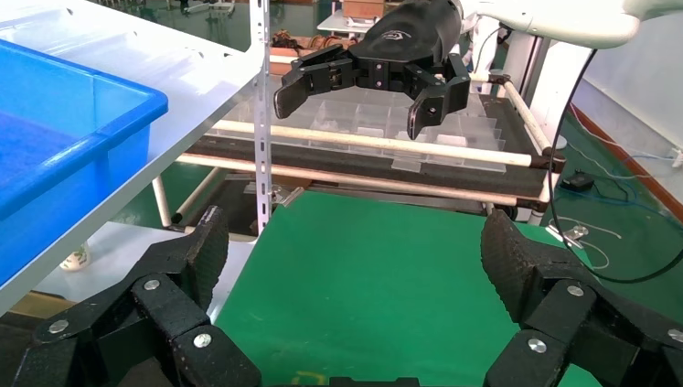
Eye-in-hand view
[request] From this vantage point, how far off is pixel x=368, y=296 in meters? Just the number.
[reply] 0.608
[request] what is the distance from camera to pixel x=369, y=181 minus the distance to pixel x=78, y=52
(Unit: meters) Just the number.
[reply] 0.478
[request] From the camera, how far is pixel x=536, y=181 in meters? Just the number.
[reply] 0.965
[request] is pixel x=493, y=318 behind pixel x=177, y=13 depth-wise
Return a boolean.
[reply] False
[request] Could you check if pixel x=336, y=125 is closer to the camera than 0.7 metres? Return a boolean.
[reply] False
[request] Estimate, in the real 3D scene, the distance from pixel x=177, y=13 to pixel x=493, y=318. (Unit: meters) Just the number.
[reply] 4.995
